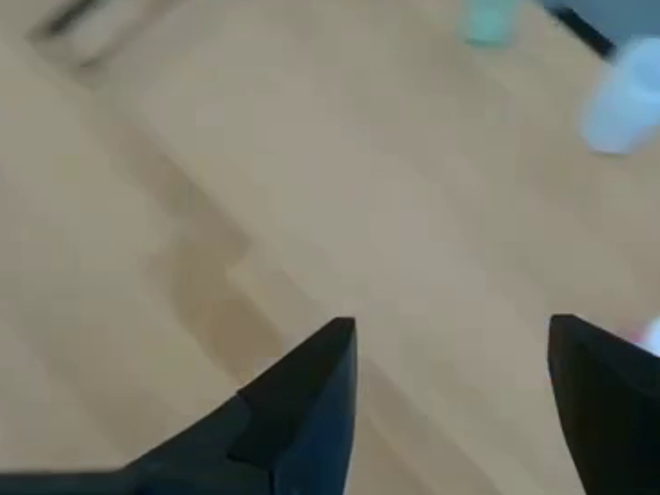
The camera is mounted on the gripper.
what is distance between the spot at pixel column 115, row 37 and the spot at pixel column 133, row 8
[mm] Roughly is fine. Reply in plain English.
The actual distance between the spot at pixel column 115, row 37 and the spot at pixel column 133, row 8 is close to 18 millimeters.
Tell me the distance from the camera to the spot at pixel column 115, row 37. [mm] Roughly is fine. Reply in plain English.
The estimated depth of the spot at pixel column 115, row 37 from the camera is 330 millimeters.
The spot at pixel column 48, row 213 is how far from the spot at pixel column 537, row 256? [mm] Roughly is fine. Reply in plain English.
Measured in 3D, the distance from the spot at pixel column 537, row 256 to the spot at pixel column 48, row 213 is 376 millimeters.
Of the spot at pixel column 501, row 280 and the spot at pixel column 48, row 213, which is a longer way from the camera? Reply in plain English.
From the camera's viewpoint, the farther of the spot at pixel column 501, row 280 and the spot at pixel column 48, row 213 is the spot at pixel column 48, row 213.
